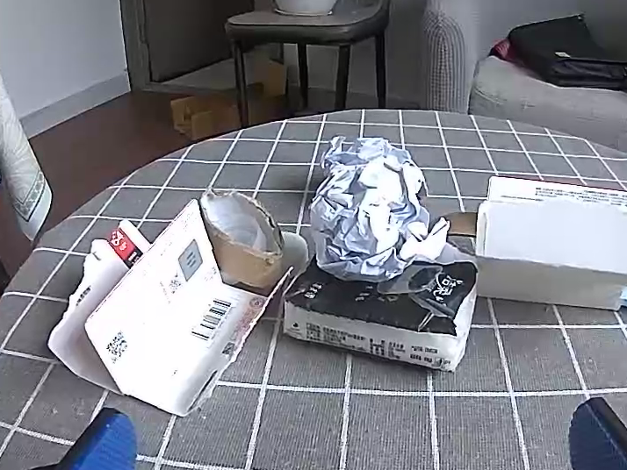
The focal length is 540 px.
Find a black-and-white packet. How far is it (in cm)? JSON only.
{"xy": [385, 312], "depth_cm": 21.0}
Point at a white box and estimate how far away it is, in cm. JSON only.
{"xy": [559, 246], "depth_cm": 20.3}
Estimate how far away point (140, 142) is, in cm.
179.7
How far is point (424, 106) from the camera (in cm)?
112.3
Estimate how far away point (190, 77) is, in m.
2.484
